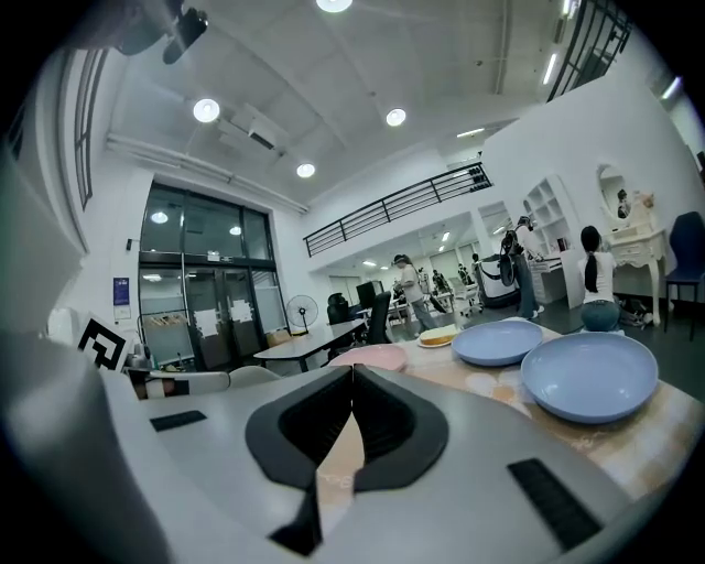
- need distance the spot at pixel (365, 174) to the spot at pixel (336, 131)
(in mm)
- approx. 1572 millimeters
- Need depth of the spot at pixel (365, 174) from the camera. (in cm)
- approx. 478.4 centimeters
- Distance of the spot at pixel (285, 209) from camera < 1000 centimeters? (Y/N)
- Y
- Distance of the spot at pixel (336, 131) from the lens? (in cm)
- approx. 371.1 centimeters
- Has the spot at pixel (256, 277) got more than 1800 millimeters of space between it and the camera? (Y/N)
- Y
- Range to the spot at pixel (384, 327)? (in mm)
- approx. 1497 millimeters
